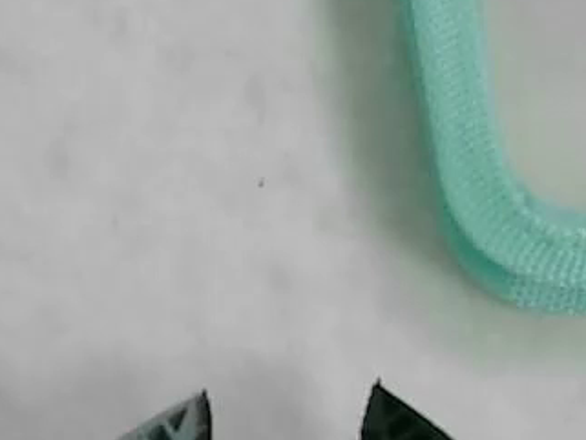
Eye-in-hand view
Q: Guess how far the surface at (x=303, y=187) is from the lens.
A: Approximately 189 millimetres
Q: How distant is the surface at (x=526, y=398) from the surface at (x=163, y=223)?
A: Approximately 89 millimetres
Q: What is the distance between the camera and the surface at (x=499, y=101)?
A: Approximately 196 millimetres
Q: Are the camera and the surface at (x=10, y=190) less than 400 millimetres apart?
A: Yes
Q: Under 340 millimetres from the camera, the surface at (x=325, y=227)?
A: Yes
Q: Depth to the surface at (x=325, y=229), please.
A: Approximately 187 millimetres
Q: Tell me the distance between the camera and the surface at (x=163, y=223).
A: Approximately 187 millimetres
Q: Estimate how far from the lens the surface at (x=526, y=398) is.
A: Approximately 180 millimetres
